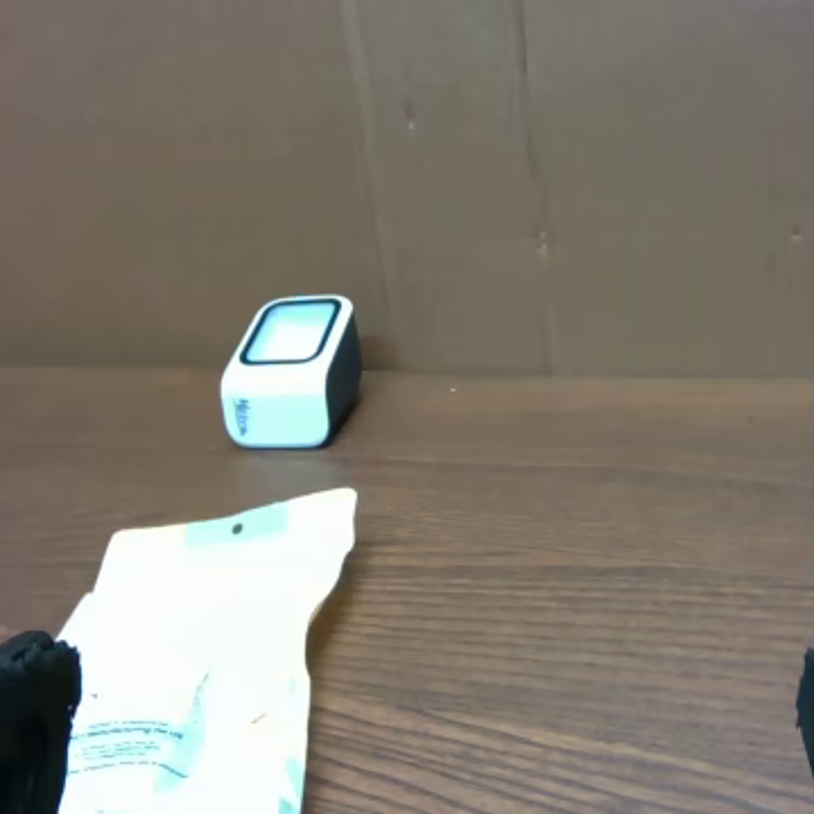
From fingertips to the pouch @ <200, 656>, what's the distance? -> 28.3 cm
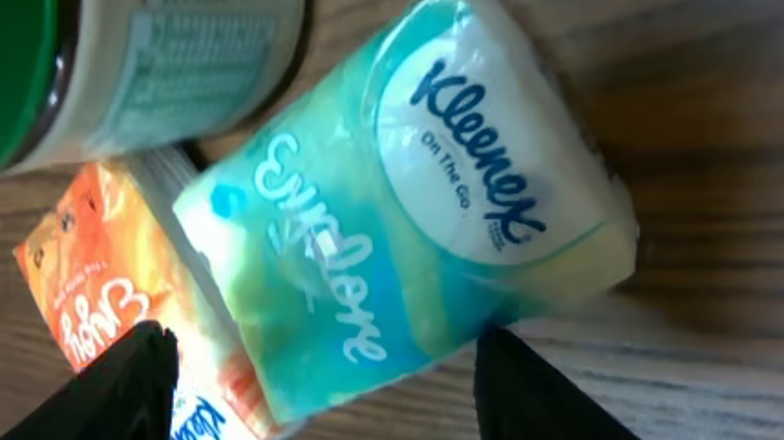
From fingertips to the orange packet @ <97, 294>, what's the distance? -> 6.5 cm
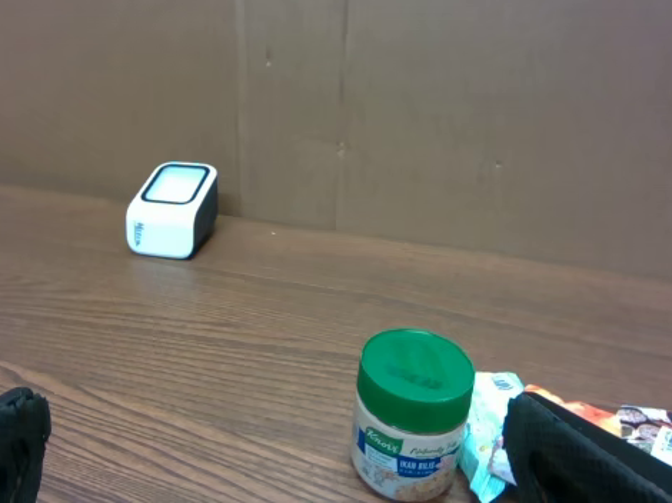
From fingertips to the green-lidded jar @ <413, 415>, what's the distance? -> 17.5 cm
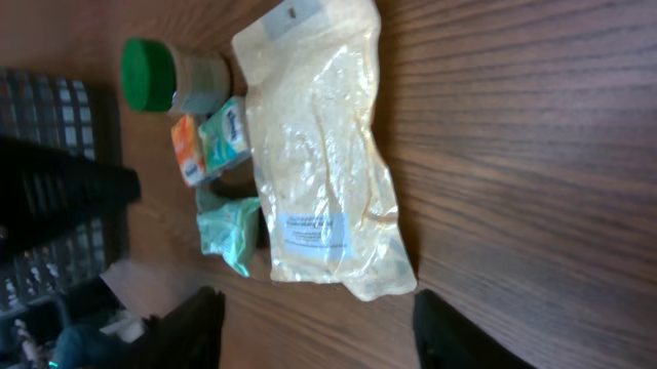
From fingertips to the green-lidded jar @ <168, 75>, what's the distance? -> 27.4 cm
